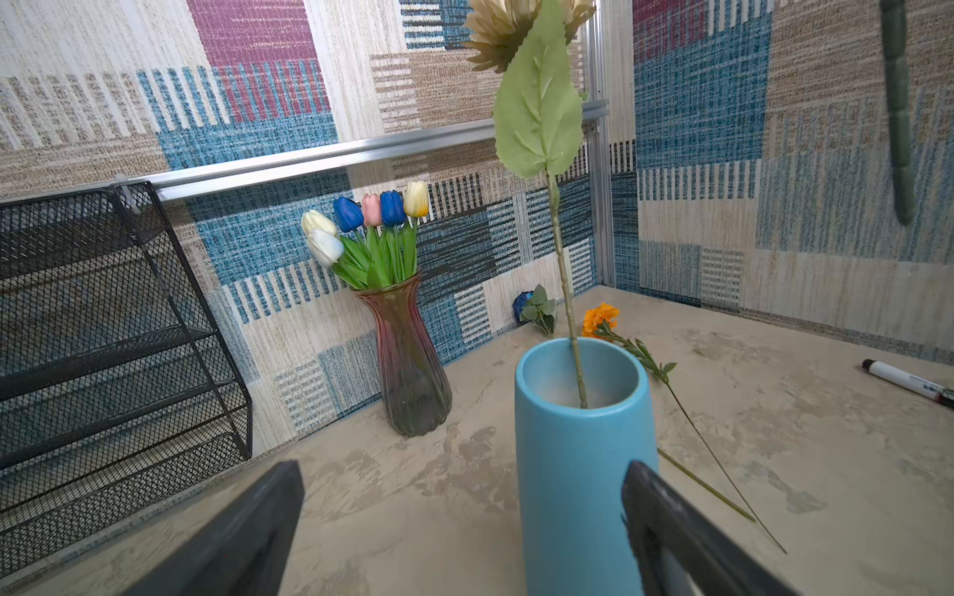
[request] Would you need to slide right to line up with the blue vase @ x=578, y=448? True or false?
[reply] true
[request] Where do I need to move, side to side and up and down, to be pointing at the long leaf @ x=538, y=104, in mm? Reply in plain English.
[reply] The move is 47 millimeters to the right and 90 millimeters up.
[request] would 84 millimeters of forward travel leave the gripper short of the long leaf @ x=538, y=104
True or false?
[reply] true
[request] How far is it, along the gripper's heading, from the fingertips to the blue vase @ x=578, y=448, in mm? Reply in plain English.
[reply] 51 millimeters more.
